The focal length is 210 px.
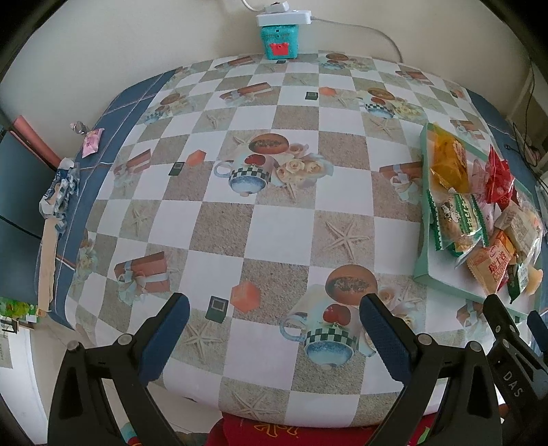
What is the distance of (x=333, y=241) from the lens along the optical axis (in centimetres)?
20.9

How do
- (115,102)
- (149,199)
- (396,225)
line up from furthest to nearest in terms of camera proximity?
(115,102)
(149,199)
(396,225)

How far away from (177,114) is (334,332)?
429mm

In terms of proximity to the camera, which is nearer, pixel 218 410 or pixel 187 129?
pixel 218 410

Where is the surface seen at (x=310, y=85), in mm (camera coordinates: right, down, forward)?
(68, -269, 304)

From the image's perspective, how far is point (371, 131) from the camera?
9.94 inches

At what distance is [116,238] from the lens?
9.72 inches

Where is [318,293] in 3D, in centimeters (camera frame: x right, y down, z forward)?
(4.3, 5.6, 19.4)

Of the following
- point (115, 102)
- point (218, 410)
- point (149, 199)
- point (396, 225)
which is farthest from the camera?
point (115, 102)

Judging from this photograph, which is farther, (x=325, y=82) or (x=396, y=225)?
(x=325, y=82)

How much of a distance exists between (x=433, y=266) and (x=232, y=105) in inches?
14.83

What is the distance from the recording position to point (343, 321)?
0.179 metres

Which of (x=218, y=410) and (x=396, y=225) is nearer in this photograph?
(x=218, y=410)

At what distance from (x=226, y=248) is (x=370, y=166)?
198 mm

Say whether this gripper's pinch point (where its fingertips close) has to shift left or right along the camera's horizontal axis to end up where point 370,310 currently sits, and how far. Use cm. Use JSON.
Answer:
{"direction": "right", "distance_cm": 5.0}

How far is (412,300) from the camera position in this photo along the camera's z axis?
0.175m

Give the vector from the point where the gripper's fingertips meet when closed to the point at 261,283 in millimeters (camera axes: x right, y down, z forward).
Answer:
(-11, 12, 73)

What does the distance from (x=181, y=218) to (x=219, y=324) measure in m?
0.135

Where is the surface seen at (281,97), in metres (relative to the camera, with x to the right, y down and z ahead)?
(0.014, -0.231, 0.298)

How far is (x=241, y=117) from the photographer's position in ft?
0.958

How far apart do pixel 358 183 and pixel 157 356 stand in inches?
9.61

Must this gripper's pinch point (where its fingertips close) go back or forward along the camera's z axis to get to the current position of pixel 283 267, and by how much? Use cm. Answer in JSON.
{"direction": "forward", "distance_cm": 7.6}

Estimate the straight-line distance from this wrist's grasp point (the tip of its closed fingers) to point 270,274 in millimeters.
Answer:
75

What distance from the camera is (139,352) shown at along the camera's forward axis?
5.7 centimetres

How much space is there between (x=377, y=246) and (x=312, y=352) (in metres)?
0.125

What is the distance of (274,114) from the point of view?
0.933ft

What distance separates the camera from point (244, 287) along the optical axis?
0.203 meters
